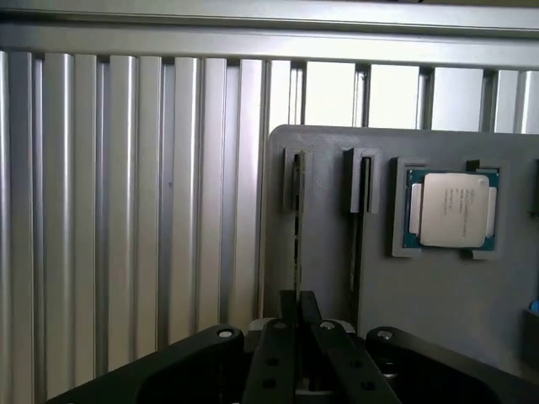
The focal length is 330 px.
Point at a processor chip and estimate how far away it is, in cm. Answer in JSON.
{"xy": [453, 210], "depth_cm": 18.6}
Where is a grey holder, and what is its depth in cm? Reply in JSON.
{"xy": [437, 311], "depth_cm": 20.2}
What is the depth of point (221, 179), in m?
0.208
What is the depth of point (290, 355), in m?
0.090
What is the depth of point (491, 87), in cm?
20.7
